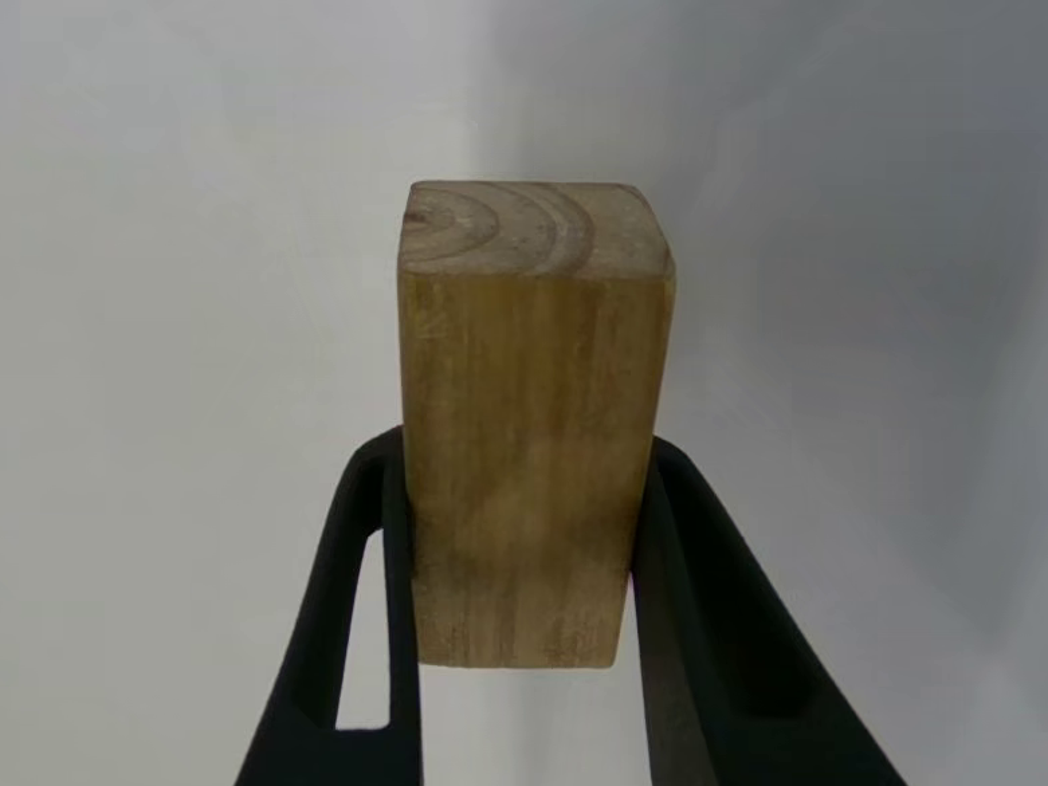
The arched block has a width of 2.9 cm.
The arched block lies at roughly 9.9 cm from the camera.
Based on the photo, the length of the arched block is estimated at 6.4 cm.
